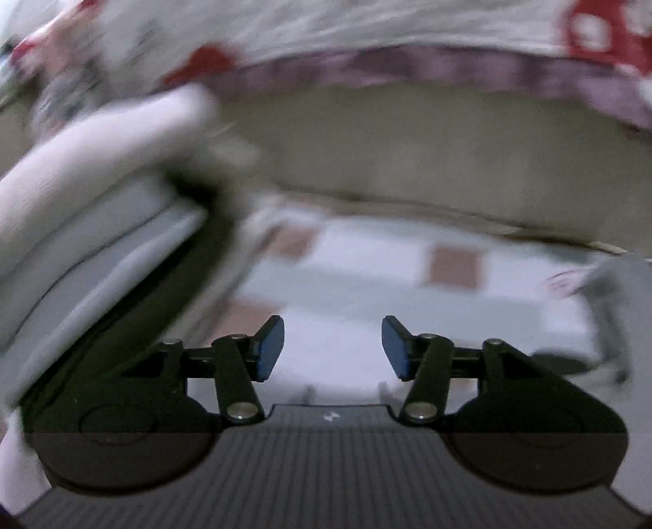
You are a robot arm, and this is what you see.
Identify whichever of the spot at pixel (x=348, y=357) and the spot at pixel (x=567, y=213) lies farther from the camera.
the spot at pixel (x=567, y=213)
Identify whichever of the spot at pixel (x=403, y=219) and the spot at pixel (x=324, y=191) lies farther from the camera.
the spot at pixel (x=324, y=191)
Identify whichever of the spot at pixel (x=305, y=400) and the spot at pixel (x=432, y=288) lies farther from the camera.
the spot at pixel (x=432, y=288)
